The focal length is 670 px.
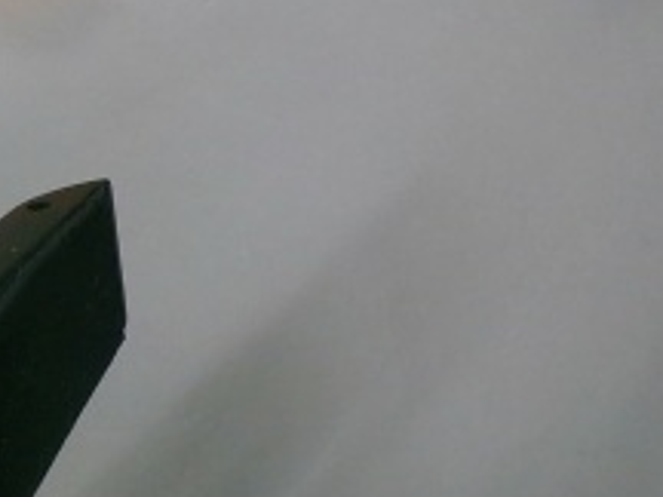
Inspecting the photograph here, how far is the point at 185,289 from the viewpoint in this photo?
0.512ft

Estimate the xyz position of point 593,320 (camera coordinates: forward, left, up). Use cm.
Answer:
(16.9, -6.6, -1.8)

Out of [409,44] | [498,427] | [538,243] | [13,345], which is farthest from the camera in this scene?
[409,44]

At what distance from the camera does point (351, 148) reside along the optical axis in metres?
0.181

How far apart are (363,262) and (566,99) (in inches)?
3.51

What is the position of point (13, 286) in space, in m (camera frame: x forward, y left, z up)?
(0.071, 0.033, -0.004)

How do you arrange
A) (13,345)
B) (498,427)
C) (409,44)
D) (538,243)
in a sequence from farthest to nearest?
(409,44)
(538,243)
(498,427)
(13,345)

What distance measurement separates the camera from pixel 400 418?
0.150 metres

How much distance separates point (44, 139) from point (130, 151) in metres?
0.022

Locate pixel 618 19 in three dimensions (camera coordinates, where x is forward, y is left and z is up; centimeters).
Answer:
(22.4, -10.0, 7.9)

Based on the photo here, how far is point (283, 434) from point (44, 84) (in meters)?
0.111

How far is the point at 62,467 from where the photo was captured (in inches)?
5.35

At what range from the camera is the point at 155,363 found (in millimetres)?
148

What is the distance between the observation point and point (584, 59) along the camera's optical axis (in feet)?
0.695

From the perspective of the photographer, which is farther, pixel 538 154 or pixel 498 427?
pixel 538 154

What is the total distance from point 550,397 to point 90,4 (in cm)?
16.4

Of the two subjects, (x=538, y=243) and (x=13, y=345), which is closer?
(x=13, y=345)

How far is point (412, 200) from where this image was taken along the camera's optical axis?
176mm

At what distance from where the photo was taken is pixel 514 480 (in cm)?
14.8

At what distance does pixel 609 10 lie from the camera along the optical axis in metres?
0.225

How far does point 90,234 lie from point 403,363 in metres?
0.088

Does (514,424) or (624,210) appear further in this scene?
(624,210)

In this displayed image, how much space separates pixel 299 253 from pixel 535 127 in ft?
0.275
